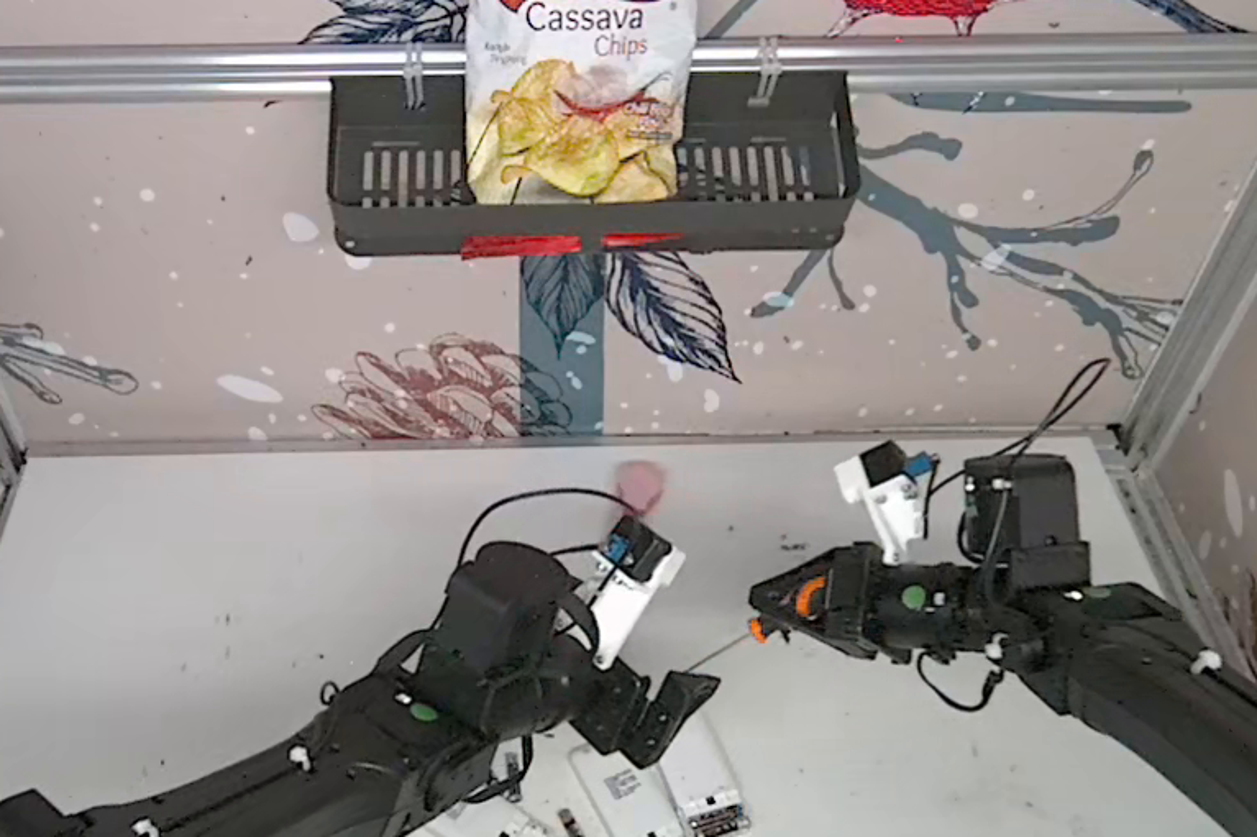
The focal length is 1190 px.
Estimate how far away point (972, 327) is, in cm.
119.1
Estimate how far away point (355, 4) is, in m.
0.940
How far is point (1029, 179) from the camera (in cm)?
106.6
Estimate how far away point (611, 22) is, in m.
0.855
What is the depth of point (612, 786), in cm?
96.5
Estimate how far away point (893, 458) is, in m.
0.829
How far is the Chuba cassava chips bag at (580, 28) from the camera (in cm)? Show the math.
Edges: (464, 23), (696, 32)
True span: about 16.9 cm
Apparent span = sqrt((696 - 464)^2 + (32 - 23)^2) = 232 px
Distance from the camera = focal length * true span / apparent span = 1190 * 16.9 / 232 = 86.7 cm
